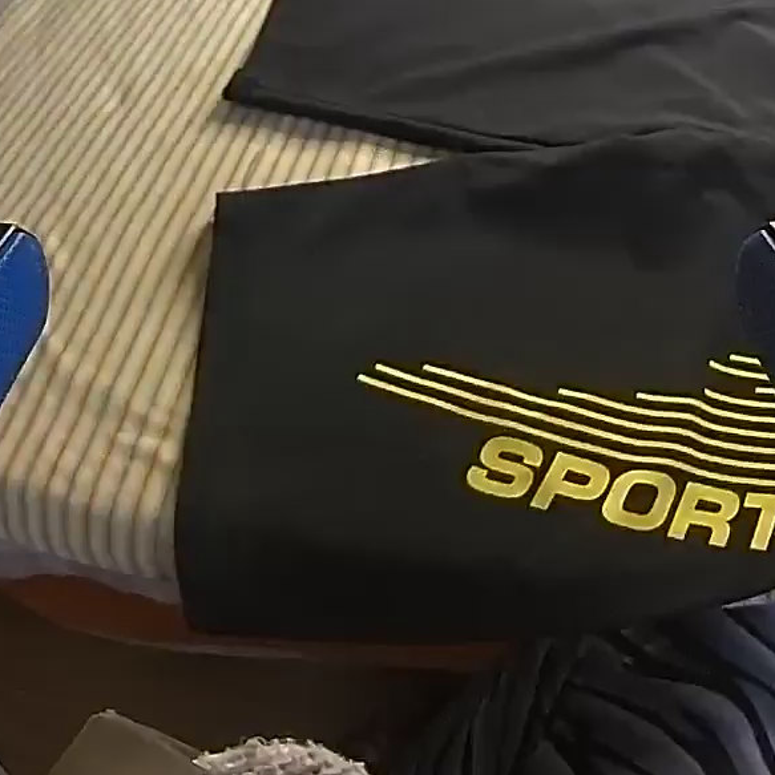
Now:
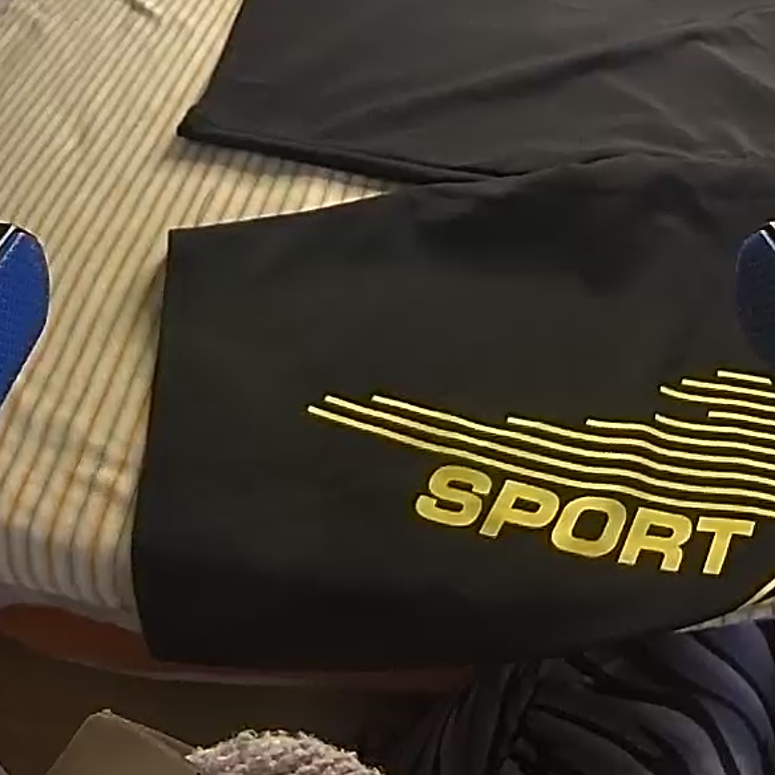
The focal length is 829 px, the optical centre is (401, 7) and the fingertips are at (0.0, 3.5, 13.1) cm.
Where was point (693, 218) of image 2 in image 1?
[741, 195]
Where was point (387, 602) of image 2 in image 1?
[436, 575]
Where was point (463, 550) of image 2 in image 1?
[513, 523]
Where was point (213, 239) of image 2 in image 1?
[260, 203]
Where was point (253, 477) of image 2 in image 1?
[301, 446]
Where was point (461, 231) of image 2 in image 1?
[512, 201]
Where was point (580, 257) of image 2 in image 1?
[630, 230]
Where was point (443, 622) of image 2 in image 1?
[492, 596]
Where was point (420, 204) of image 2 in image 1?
[471, 171]
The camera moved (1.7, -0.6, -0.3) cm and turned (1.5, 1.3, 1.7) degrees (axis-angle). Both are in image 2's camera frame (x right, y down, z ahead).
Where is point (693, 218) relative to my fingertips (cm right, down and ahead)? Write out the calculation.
Same point in image 1: (741, 195)
Lens distortion: too large to triangulate
Depth ≈ 35.6 cm
Right of the camera ≈ 13.4 cm
Down from the camera ≈ 9.7 cm
Offset = (right, down, depth) - fingertips = (13.4, 9.7, 35.6) - (0.0, 3.5, 13.1) = (13.4, 6.2, 22.5) cm
Would the fingertips close on that exact spot? no
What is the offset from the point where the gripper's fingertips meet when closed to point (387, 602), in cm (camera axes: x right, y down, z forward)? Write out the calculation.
Same point in image 1: (436, 575)
Lens distortion: too large to triangulate
Depth ≈ 22.4 cm
Right of the camera ≈ -0.5 cm
Down from the camera ≈ 19.8 cm
Offset = (right, down, depth) - fingertips = (-0.5, 19.8, 22.4) - (0.0, 3.5, 13.1) = (-0.5, 16.3, 9.3) cm
Would the fingertips close on that exact spot? no
